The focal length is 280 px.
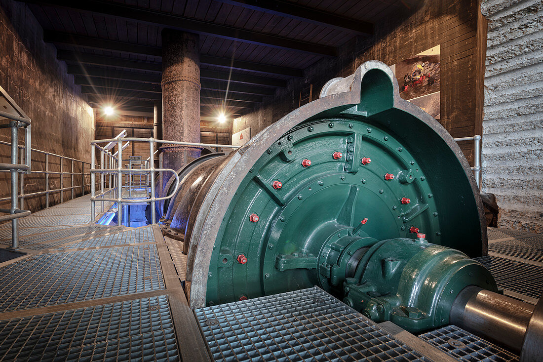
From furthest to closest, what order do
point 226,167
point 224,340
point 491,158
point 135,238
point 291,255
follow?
point 491,158 > point 135,238 > point 291,255 > point 226,167 > point 224,340

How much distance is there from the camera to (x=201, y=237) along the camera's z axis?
122 centimetres

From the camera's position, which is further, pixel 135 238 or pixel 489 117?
pixel 489 117

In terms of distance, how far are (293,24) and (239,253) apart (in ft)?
22.0

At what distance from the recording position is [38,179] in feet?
19.9

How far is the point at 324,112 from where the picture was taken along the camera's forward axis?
4.88 feet

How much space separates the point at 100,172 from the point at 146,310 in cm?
309

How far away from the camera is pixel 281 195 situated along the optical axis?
159cm

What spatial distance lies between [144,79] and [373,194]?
1024 cm

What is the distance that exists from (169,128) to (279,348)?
216 inches

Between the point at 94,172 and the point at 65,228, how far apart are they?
815mm

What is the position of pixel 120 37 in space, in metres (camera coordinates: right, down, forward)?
(-3.89, -3.70, 7.22)

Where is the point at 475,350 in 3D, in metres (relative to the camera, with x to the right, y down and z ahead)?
(0.75, 0.62, 1.03)

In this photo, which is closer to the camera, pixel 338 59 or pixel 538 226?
pixel 538 226

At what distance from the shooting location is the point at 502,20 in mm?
3471

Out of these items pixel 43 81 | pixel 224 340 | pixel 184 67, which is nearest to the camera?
pixel 224 340

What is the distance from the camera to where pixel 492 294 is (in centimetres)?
121

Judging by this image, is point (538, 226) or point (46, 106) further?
point (46, 106)

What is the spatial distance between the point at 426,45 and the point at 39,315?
21.0ft

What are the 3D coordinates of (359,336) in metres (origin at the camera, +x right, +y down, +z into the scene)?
(0.34, 0.59, 1.06)

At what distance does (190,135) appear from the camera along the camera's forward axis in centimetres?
584

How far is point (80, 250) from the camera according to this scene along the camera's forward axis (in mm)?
2428

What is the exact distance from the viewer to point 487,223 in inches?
154
